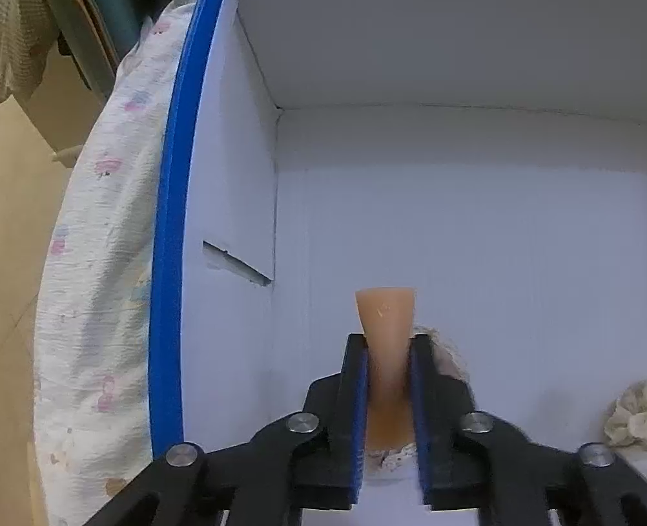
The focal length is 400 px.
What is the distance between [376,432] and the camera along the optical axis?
11.2 cm

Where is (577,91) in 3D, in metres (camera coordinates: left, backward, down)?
(-0.148, -0.184, -0.102)

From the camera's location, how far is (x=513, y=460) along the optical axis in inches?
2.53

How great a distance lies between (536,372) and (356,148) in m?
0.16

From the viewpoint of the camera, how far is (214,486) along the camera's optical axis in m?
0.07

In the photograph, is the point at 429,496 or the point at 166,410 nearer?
the point at 429,496

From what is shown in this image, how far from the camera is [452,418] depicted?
80 millimetres

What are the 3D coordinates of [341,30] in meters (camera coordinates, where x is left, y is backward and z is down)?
(-0.005, -0.164, -0.108)

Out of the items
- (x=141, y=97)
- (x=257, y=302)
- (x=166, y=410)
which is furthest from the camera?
(x=141, y=97)

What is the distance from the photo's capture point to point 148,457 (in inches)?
7.79

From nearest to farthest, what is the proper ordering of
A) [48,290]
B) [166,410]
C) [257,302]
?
[166,410], [257,302], [48,290]

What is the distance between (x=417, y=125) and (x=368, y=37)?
0.07 meters

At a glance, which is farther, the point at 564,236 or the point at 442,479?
the point at 564,236

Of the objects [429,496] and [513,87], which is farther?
[513,87]

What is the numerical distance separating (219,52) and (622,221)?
239 millimetres

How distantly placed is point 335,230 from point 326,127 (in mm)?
64

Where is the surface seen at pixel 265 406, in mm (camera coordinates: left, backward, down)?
(31, -192, 72)

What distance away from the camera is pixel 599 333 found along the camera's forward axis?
18.5 cm

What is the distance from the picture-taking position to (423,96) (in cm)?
21.3

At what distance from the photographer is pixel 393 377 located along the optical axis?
0.359 feet

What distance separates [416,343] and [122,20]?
47.5 cm

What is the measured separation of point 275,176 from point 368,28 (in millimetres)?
100

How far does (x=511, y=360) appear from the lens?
7.49 inches
